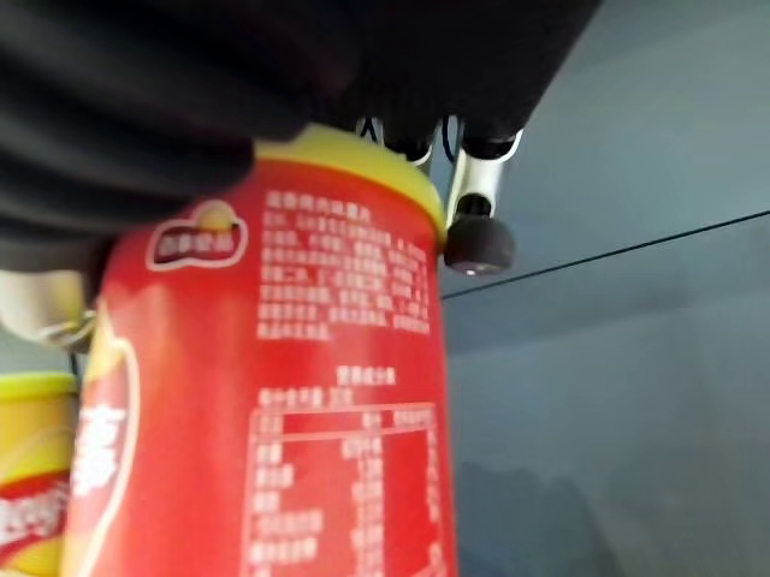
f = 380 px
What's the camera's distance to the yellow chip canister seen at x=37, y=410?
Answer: 11.9 cm
